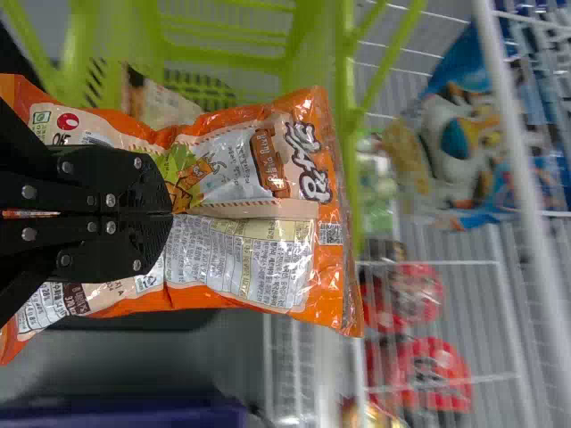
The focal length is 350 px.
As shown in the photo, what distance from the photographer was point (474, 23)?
428 mm

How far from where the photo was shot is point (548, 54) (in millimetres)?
362

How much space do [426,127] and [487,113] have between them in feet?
0.259

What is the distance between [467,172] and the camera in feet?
1.383

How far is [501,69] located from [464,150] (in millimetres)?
187

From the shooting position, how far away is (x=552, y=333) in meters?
0.206

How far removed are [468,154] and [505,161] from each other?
42 millimetres

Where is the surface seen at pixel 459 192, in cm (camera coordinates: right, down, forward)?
(21.1, -2.5, 43.3)

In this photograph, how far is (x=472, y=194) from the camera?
422 millimetres

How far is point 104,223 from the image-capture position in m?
0.131

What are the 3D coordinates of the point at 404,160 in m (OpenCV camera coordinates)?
(0.166, -0.075, 0.507)

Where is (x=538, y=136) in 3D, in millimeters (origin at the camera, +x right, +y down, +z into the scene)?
(264, -80, 369)

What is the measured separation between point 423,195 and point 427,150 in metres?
0.061

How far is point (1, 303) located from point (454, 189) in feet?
1.476

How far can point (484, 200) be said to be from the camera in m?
0.413

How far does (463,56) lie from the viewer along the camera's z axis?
43.5 centimetres

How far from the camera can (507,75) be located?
0.247 meters
